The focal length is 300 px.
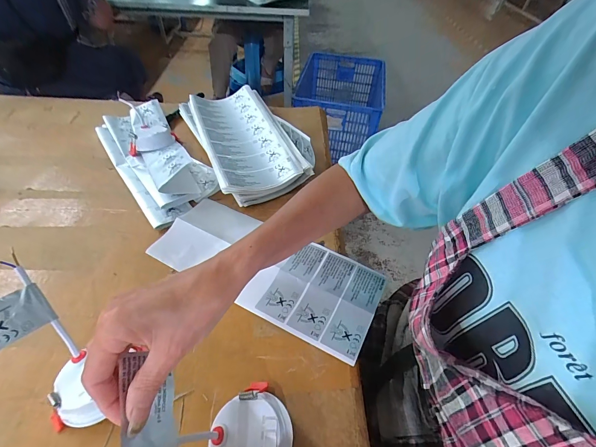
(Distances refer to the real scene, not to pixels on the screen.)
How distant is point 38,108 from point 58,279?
0.484m

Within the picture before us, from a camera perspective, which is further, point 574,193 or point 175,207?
point 175,207

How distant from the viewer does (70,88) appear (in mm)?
1208

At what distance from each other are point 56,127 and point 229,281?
0.613m

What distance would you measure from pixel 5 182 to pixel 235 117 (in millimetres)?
393

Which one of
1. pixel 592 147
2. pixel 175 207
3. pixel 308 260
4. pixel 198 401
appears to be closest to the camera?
pixel 592 147

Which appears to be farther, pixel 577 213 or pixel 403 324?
pixel 403 324

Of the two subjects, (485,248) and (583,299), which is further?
(485,248)

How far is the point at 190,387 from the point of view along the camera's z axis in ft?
0.979

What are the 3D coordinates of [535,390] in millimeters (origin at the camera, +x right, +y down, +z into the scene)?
(138, 97, 176)

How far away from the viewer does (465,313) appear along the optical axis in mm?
224

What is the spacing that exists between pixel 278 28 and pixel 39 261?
156.9 cm

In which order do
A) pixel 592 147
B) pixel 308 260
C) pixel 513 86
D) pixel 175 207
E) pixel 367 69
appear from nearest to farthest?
pixel 592 147
pixel 513 86
pixel 308 260
pixel 175 207
pixel 367 69

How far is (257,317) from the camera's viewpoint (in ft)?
1.141

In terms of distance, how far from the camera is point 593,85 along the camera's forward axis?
0.163m

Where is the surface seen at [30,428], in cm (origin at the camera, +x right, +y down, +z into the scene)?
(-24.0, 18.4, 27.1)

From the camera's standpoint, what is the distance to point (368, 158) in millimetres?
331

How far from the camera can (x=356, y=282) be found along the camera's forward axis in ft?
1.261

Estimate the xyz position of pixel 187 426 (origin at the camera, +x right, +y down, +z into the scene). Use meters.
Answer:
(-0.101, 0.186, 0.276)

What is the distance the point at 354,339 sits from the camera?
333 millimetres

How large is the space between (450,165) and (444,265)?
0.259 ft

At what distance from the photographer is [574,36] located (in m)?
0.168

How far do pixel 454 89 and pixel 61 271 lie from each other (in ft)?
1.556
